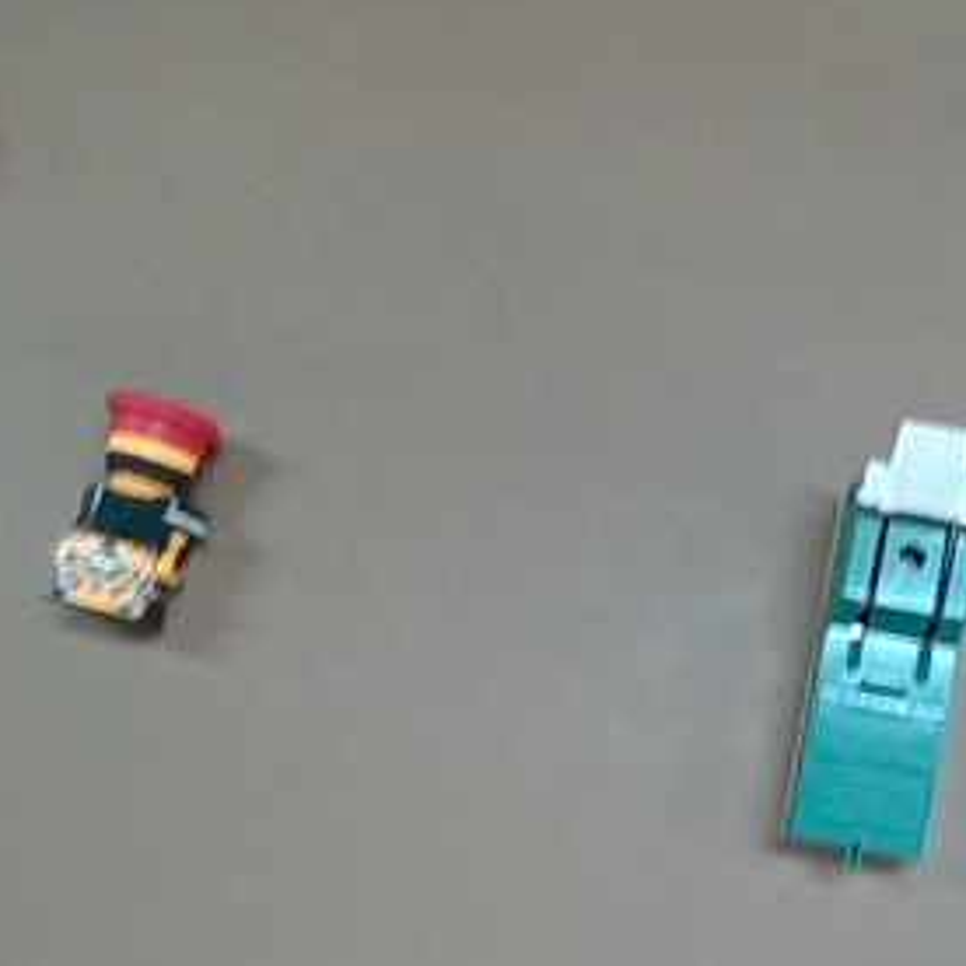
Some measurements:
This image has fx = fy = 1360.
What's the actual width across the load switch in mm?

roughly 44 millimetres

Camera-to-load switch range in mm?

roughly 430 millimetres

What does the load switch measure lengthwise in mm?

roughly 136 millimetres

